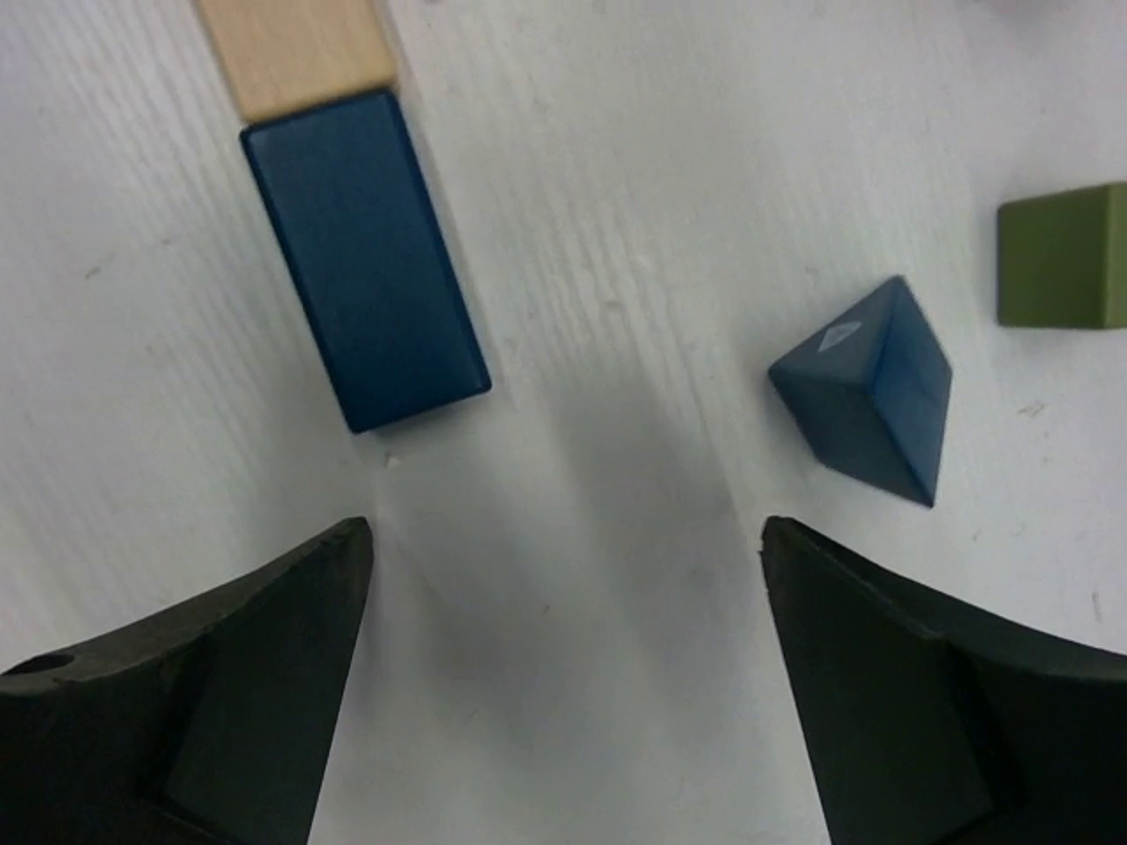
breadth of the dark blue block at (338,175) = 1.1 inches
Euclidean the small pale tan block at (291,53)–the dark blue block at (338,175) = 0.9 inches
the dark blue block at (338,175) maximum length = 2.3 inches
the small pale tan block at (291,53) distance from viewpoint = 4.8 inches
